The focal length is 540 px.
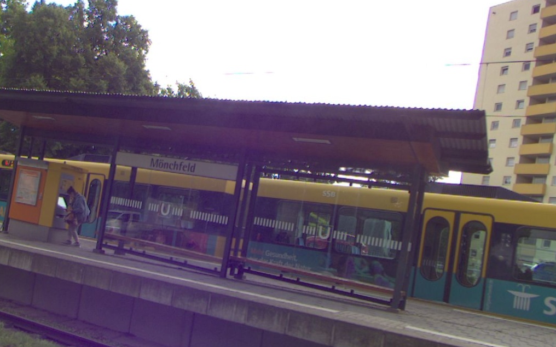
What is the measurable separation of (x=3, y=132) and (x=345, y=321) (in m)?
25.9

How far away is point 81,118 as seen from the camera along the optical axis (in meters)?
11.4

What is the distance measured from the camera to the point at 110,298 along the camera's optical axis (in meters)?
9.01

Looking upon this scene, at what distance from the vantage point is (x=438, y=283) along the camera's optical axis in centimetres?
1291

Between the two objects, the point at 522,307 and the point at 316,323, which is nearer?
the point at 316,323

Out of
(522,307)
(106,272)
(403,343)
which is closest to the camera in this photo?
(403,343)

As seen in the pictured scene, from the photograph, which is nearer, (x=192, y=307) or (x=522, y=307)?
(x=192, y=307)

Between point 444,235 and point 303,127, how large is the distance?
5322mm

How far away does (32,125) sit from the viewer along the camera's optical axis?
13.3 meters

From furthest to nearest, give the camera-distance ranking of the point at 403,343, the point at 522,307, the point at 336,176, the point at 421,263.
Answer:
the point at 421,263 > the point at 522,307 > the point at 336,176 > the point at 403,343

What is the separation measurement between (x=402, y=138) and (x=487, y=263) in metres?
5.32

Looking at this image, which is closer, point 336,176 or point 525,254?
point 336,176

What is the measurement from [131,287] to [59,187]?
5700 millimetres

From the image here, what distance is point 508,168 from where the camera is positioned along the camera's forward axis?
8696 centimetres

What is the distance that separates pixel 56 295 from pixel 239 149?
4589 millimetres

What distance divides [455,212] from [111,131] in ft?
26.3

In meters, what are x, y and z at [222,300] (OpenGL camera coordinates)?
(-0.78, -1.72, -7.48)

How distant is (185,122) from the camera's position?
1019 centimetres

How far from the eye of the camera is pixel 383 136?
28.9 ft

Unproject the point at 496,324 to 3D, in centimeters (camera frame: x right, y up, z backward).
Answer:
(378, -259, -1011)

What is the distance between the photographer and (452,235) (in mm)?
12999

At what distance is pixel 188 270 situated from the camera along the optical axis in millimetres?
11148

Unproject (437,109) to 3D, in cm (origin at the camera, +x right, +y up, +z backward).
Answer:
(213, 84, -798)
